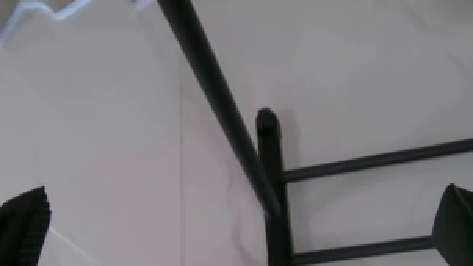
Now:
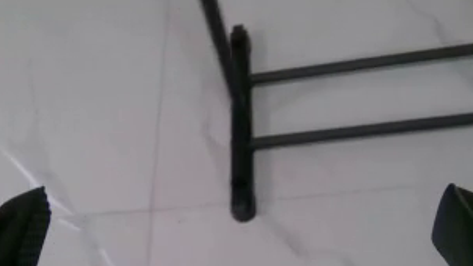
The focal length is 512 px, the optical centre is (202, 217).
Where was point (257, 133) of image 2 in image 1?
[298, 249]
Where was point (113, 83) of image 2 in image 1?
[128, 179]
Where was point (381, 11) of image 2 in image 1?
[430, 82]
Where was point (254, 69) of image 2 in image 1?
[287, 164]
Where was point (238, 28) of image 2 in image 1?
[265, 112]
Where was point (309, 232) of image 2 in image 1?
out of view
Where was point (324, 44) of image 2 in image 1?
[367, 126]
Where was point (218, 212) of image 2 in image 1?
out of view
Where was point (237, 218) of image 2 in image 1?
out of view
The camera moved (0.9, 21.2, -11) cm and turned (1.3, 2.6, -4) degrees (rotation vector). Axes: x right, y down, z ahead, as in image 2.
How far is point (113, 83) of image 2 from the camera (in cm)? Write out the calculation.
In image 1: (128, 179)
Lens distortion: small
With the camera's turn undone = (128, 179) rotated by (-1.3, -2.6, 4) degrees = (107, 185)
Shift in y = 185 - 83 = 102 px
Pixels from centre = 185 - 217 = -32 px
Depth = (focal length · move down - pixels from centre · move ahead) / shift = (512 · 21.2 - (-32) · (-11)) / 102 = (10854.4 - 352) / 102 = 10502.4 / 102 = 103.0 cm
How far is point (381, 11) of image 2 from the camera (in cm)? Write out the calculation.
In image 1: (430, 82)
Lens distortion: small
With the camera's turn undone = (430, 82) rotated by (-1.3, -2.6, 4) degrees = (410, 112)
Shift in y = 112 - 11 = 101 px
Pixels from centre = 112 - 217 = -105 px
Depth = (focal length · move down - pixels from centre · move ahead) / shift = (512 · 21.2 - (-105) · (-11)) / 101 = (10854.4 - 1155) / 101 = 9699.4 / 101 = 96.0 cm
